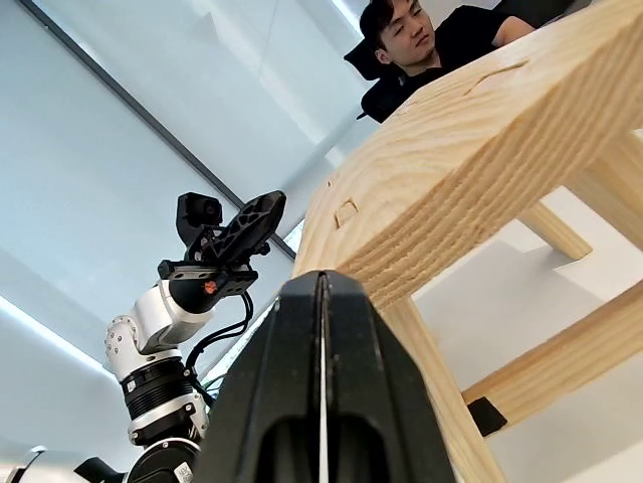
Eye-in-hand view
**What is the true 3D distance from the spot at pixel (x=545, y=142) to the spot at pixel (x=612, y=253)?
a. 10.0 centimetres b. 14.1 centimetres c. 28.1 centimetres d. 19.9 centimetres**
c. 28.1 centimetres

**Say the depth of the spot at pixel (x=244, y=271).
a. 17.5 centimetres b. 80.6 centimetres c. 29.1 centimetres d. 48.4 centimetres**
c. 29.1 centimetres

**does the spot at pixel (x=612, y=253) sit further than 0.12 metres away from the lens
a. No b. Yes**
b. Yes

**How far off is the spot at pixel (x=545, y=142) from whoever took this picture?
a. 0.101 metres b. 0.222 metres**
a. 0.101 metres

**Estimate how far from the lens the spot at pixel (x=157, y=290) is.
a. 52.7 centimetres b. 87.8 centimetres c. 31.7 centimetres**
c. 31.7 centimetres

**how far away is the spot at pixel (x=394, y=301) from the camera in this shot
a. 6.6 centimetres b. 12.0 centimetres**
b. 12.0 centimetres

